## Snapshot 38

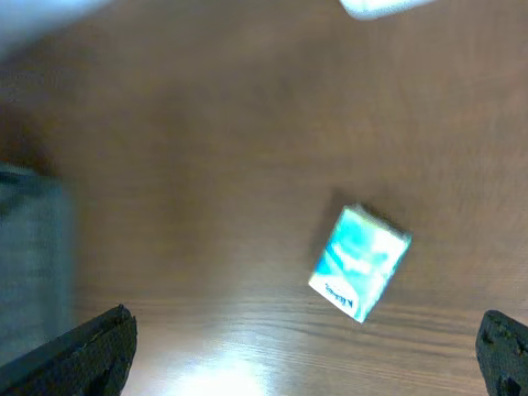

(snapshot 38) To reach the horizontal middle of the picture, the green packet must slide left.
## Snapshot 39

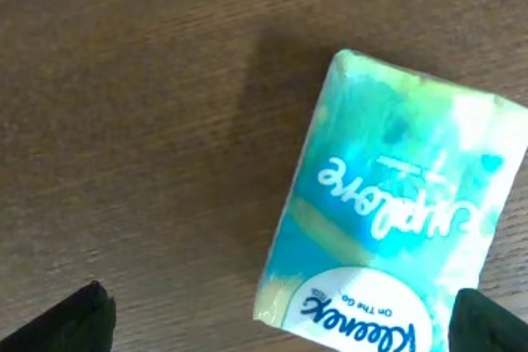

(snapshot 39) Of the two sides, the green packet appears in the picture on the right.
